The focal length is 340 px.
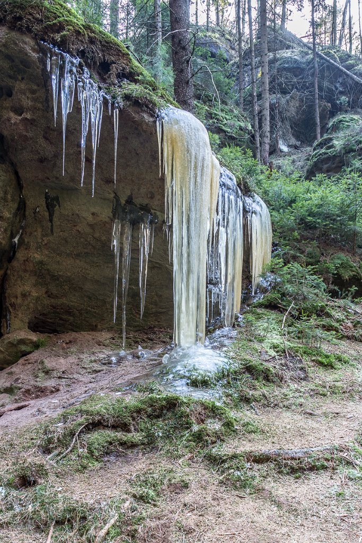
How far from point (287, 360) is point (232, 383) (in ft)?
4.50

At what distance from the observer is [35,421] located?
3.15 meters

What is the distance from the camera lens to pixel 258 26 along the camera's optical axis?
17531 mm

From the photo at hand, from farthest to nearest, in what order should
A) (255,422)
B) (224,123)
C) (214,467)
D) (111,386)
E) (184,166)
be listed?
(224,123)
(184,166)
(111,386)
(255,422)
(214,467)

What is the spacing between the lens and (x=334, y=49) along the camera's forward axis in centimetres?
1928

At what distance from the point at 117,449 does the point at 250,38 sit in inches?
698

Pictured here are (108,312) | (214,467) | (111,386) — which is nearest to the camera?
(214,467)

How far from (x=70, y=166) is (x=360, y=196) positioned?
265 inches

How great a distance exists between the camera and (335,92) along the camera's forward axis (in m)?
18.1

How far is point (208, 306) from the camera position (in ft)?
22.6

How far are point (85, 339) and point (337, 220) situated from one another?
650 centimetres

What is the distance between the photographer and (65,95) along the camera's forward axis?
13.6 feet

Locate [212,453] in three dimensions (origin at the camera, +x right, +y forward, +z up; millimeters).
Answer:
(224, 2465, -1307)

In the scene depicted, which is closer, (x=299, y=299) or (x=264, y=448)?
(x=264, y=448)

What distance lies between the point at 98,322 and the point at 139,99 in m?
3.88

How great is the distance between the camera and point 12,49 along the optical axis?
3838mm

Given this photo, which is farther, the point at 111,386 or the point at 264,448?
the point at 111,386

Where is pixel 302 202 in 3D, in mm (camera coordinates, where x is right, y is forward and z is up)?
(3109, 8758, 1750)

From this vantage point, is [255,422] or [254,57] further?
[254,57]

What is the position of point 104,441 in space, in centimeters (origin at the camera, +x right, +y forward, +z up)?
(-58, 259, -129)

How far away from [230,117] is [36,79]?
35.2ft

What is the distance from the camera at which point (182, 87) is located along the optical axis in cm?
778

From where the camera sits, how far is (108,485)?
85.1 inches
